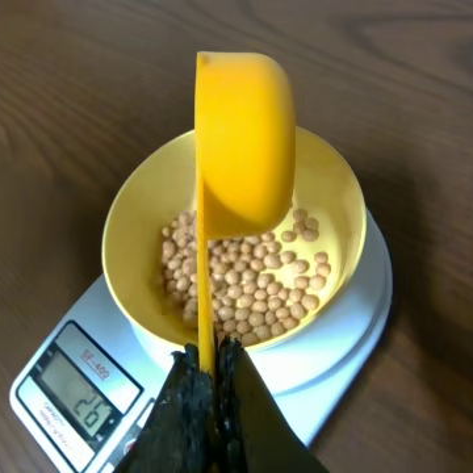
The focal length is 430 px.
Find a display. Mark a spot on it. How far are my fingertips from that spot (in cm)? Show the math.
Where the fingertips would meet: at (198, 390), depth: about 9.5 cm
Display: at (79, 398), depth: about 23.8 cm
Ahead = object depth - fingertip depth = 23.8 - 9.5 = 14.3 cm
Right of the fingertips: about -6.7 cm
Down from the fingertips: about 5.8 cm
Distance = sqrt(ahead^2 + right^2 + down^2) = sqrt(14.3^2 + (-6.7)^2 + 5.8^2) = 16.8 cm
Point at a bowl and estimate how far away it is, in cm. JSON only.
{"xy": [155, 196], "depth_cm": 23.1}
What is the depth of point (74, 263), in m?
0.309
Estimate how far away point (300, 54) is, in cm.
35.3
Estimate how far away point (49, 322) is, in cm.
29.0
